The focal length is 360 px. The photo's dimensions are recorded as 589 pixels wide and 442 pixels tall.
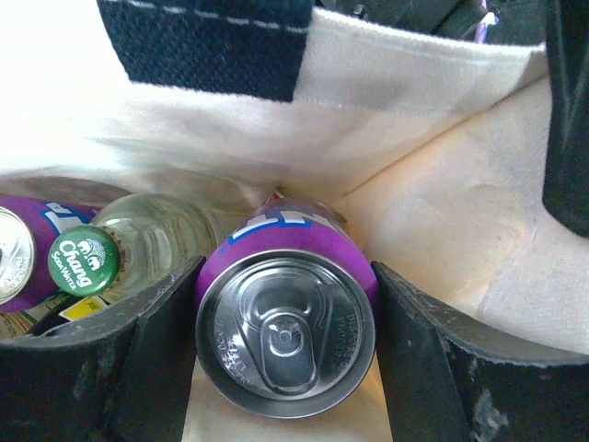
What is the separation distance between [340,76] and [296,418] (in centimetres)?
10.0

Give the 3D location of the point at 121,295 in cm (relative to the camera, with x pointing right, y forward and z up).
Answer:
(-6.8, 14.2, -2.8)

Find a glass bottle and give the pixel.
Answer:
(138, 235)

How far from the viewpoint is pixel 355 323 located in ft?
0.333

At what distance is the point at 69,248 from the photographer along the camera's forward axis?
129mm

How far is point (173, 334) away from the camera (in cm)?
7.5

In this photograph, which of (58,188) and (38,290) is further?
(58,188)

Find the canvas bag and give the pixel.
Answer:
[414,92]

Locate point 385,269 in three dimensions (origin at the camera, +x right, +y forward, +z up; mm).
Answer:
(34, 132, -17)

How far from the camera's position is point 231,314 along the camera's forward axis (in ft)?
0.348

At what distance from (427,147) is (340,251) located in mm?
58

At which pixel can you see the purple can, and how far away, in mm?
(285, 331), 105 mm

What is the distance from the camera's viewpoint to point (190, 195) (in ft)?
0.769

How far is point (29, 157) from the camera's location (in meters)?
0.187

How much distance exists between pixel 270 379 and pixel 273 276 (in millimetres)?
32

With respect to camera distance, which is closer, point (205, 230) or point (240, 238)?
point (240, 238)

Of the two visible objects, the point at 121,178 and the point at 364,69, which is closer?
the point at 364,69

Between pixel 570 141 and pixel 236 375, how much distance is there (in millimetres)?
105

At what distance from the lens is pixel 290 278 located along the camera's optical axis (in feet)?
0.346

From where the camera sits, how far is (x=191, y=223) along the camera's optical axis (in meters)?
0.189
